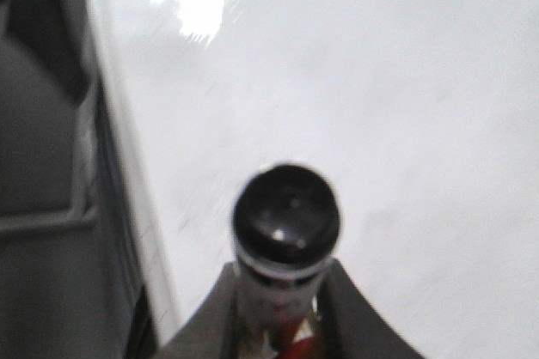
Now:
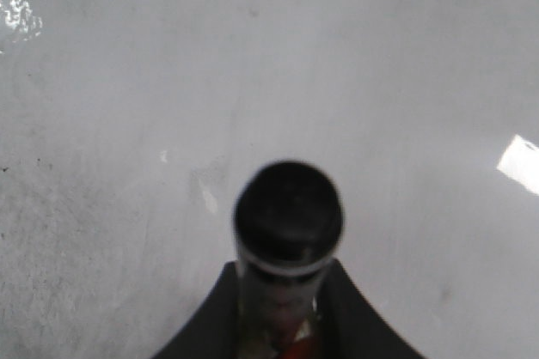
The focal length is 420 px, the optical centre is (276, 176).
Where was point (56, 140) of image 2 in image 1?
hidden
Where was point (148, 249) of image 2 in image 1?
hidden
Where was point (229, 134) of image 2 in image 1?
[402, 193]
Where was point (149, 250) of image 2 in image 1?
hidden
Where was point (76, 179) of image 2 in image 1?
hidden
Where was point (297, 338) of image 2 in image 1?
moved
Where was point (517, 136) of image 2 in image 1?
out of view
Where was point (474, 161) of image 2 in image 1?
out of view
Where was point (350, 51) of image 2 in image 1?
[513, 144]
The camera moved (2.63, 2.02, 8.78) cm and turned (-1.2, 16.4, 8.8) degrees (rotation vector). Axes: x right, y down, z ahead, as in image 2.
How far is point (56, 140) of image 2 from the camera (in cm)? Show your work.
Same point in image 1: hidden, so can't triangulate
Depth by eye ≈ 24.6 cm
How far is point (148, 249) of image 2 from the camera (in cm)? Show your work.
Same point in image 1: hidden, so can't triangulate
Depth by eye ≈ 20.9 cm
